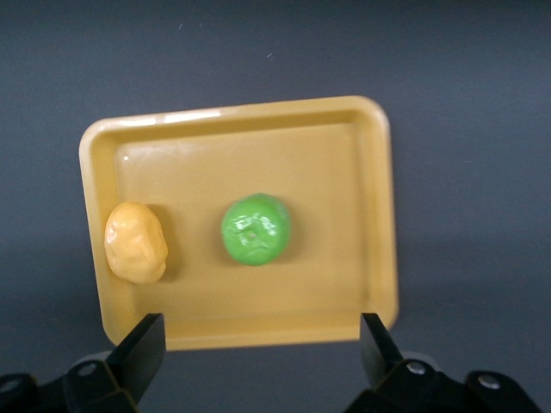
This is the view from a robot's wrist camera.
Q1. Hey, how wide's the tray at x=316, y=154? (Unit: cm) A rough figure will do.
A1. Roughly 32 cm.

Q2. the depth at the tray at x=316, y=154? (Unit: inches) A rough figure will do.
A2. Roughly 15 in.

